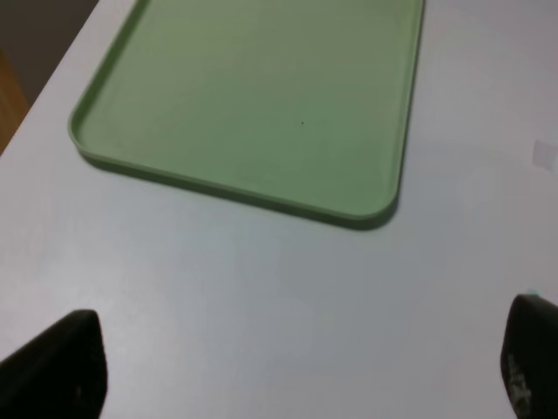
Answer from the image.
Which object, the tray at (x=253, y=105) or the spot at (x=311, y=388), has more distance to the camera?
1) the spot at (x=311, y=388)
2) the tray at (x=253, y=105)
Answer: 2
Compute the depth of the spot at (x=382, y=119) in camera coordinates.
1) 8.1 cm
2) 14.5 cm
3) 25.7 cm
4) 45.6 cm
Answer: 4
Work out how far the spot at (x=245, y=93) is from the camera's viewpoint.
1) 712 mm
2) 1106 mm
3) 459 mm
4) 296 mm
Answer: 3
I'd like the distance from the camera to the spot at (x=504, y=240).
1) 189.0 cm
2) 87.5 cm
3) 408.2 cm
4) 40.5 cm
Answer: 4
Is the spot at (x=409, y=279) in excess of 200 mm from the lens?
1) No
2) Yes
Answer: 2
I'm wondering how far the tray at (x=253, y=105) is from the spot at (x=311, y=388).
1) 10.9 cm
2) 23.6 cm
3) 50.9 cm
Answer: 2
